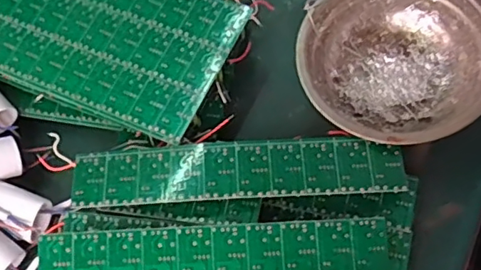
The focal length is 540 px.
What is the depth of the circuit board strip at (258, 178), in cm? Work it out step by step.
Opposite edges: (72, 180), (402, 161)
Actual size ≈ 20.5 cm
Apparent size = √((402 - 72)² + (180 - 161)²) = 331 px
Depth = focal length · actual size / apparent size = 540 · 20.5 / 331 = 33.4 cm
